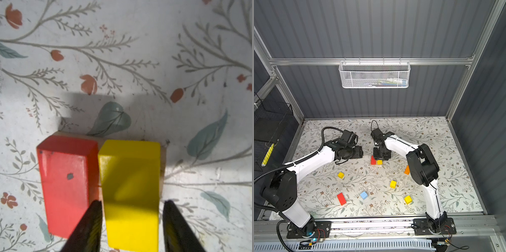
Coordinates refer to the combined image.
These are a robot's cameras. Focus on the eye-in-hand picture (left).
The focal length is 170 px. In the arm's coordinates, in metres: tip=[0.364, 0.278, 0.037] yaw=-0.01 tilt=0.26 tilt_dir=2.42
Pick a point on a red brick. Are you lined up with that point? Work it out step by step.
Red brick: at (67, 180)
Spot straight below the gripper: (131, 209)
Offset right in the picture ≈ -0.033 m
Offset up in the picture ≈ 0.017 m
Picture right, in the arm's axes = (cos(yaw), sin(yaw)) = (cos(-0.01), sin(-0.01)) = (1.000, -0.010)
Picture up, in the arm's axes = (-sin(yaw), cos(yaw)) = (0.010, 1.000)
Move = offset right × picture right + offset up × picture up = -0.033 × (1.000, -0.010) + 0.017 × (0.010, 1.000) = (-0.033, 0.017) m
Target = tip + move = (0.364, 0.278) + (-0.033, 0.017) = (0.331, 0.295) m
Length of the move = √((-0.033)² + 0.017²) = 0.037 m
Lined up (within 0.02 m)? 0.037 ≥ 0.02, so no
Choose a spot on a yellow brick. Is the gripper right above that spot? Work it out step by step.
Yellow brick: at (129, 174)
Spot straight below the gripper: (131, 209)
Offset right in the picture ≈ 0.001 m
Offset up in the picture ≈ 0.025 m
Picture right, in the arm's axes = (cos(yaw), sin(yaw)) = (cos(-0.01), sin(-0.01)) = (1.000, -0.010)
Picture up, in the arm's axes = (-sin(yaw), cos(yaw)) = (0.010, 1.000)
Move = offset right × picture right + offset up × picture up = 0.001 × (1.000, -0.010) + 0.025 × (0.010, 1.000) = (0.001, 0.025) m
Target = tip + move = (0.364, 0.278) + (0.001, 0.025) = (0.365, 0.303) m
Length of the move = √(0.001² + 0.025²) = 0.025 m
Lined up (within 0.02 m)? 0.025 ≥ 0.02, so no
